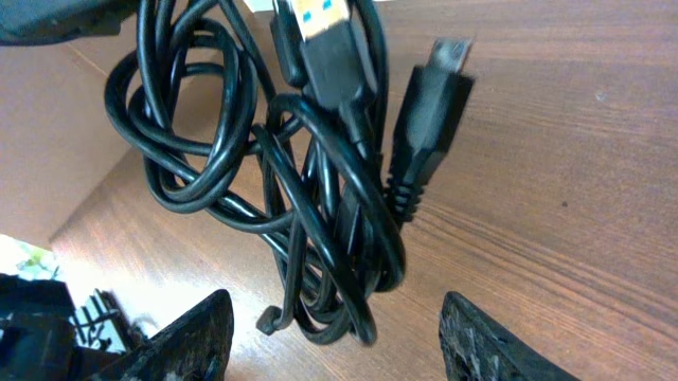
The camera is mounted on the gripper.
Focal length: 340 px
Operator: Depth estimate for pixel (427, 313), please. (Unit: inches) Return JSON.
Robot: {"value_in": 13.1}
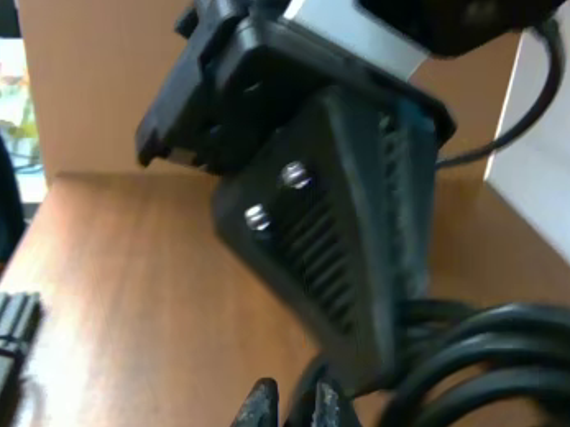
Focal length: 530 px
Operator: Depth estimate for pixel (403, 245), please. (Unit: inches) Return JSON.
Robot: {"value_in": 5.6}
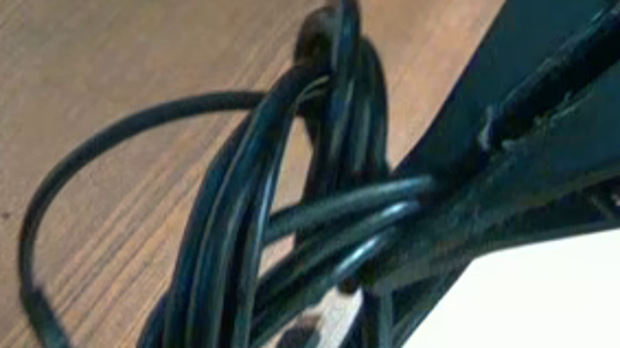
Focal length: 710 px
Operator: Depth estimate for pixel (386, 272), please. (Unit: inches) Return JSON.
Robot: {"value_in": 6.6}
